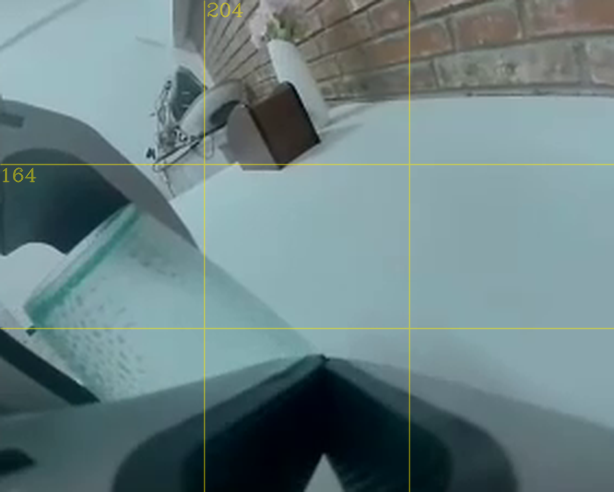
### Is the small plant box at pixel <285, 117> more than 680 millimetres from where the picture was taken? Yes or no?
No.

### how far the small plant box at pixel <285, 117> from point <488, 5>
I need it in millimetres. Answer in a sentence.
They're about 347 millimetres apart.

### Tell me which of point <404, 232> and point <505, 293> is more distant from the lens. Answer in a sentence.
It would be point <404, 232>.

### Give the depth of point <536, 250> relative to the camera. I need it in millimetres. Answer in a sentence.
It's about 174 millimetres away.

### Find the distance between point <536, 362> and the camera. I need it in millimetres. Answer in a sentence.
I'd say 128 millimetres.

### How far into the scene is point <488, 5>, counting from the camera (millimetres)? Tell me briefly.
Estimated at 309 millimetres.

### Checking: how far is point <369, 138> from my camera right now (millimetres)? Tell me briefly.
Approximately 472 millimetres.

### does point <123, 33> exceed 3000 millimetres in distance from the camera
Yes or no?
No.

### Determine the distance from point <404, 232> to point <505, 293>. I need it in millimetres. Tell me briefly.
Close to 103 millimetres.

